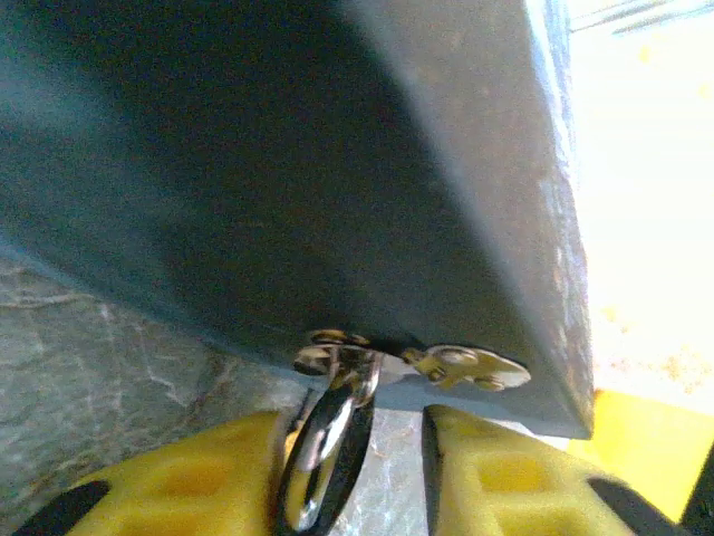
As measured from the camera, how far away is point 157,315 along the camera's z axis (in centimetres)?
9.0

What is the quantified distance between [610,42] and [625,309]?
388mm

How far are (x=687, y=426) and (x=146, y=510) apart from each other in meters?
0.184

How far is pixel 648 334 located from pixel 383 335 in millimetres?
622

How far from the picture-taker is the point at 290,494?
0.231ft

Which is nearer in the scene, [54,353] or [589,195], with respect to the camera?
[54,353]

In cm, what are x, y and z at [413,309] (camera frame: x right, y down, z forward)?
(0.9, 0.6, 6.1)

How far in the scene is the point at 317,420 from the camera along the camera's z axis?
7.4cm

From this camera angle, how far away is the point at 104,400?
82 millimetres

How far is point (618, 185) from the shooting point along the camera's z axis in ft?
1.983

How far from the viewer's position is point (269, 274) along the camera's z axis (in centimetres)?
6.1

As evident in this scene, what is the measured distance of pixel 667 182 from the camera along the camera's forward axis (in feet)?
1.889

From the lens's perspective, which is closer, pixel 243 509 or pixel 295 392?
pixel 243 509

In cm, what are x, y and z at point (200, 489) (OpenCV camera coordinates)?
(-2.1, 3.1, 6.2)

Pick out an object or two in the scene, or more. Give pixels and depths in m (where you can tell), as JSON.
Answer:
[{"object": "key", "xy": [469, 366], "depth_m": 0.073}, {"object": "blue tin", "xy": [279, 168]}, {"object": "desk", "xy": [100, 369], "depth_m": 0.082}, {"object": "padlock", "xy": [333, 436], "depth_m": 0.073}]

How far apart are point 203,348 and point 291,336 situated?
0.030 m

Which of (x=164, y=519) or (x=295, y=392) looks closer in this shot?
(x=164, y=519)

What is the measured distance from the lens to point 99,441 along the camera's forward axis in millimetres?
81
